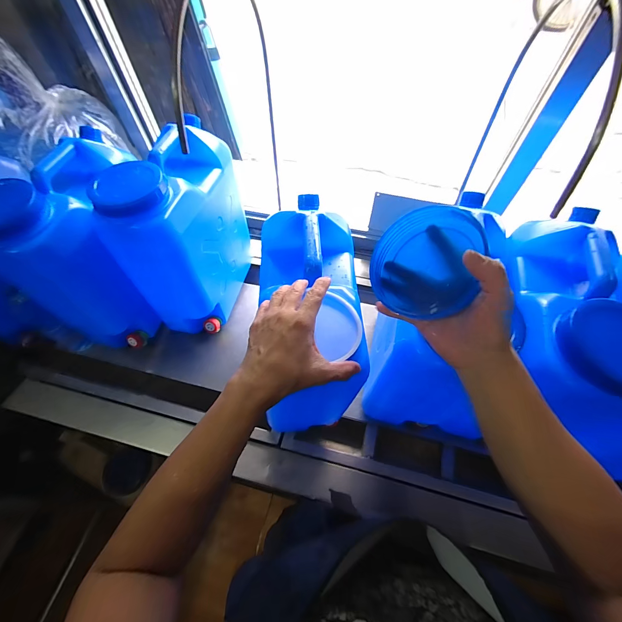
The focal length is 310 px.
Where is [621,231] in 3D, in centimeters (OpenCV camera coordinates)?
(133.2, -34.0, 131.6)

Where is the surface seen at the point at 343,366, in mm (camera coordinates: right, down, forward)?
(35, 60, 332)

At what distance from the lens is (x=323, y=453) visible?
2.343 feet

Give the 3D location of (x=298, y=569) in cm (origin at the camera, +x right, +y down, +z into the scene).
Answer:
(-1.0, 21.5, 25.5)

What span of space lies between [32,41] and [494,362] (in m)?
1.800

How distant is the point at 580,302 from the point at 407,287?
24.9 cm

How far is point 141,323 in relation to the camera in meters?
0.802

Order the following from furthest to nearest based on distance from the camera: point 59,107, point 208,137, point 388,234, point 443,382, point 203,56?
1. point 203,56
2. point 59,107
3. point 208,137
4. point 443,382
5. point 388,234

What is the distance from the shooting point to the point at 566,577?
264 mm

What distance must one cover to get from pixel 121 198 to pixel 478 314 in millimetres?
544

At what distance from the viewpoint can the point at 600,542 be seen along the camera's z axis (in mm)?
242

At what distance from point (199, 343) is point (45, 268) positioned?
0.413m

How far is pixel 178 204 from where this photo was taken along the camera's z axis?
0.553 metres

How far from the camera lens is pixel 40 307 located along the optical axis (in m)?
0.695

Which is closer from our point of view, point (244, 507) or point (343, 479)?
point (343, 479)

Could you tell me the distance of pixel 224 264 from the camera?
0.764 metres

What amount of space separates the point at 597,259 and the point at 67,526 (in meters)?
1.751

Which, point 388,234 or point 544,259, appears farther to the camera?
point 544,259

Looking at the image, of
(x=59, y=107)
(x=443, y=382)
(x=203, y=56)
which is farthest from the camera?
(x=203, y=56)

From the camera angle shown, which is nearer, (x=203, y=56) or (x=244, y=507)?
(x=203, y=56)

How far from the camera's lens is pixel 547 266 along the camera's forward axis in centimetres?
51.8

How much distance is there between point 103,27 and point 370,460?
116.5 centimetres

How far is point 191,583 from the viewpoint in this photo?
1097 mm
